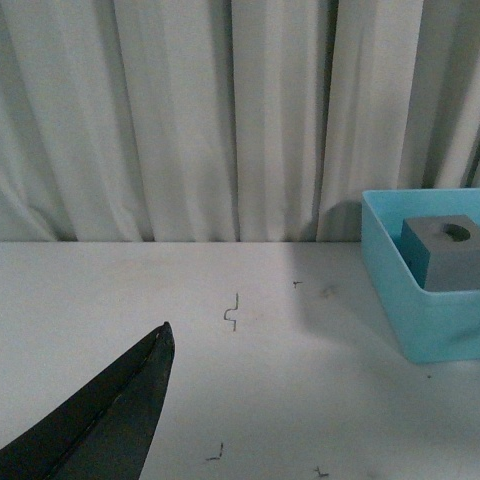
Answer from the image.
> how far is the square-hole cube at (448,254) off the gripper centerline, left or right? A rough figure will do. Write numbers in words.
Right seventeen centimetres
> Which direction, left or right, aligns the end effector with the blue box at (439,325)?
Right
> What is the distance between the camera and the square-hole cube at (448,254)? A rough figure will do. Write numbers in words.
Forty-six centimetres
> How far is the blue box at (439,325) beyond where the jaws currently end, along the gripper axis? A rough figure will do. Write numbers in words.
Twenty-two centimetres
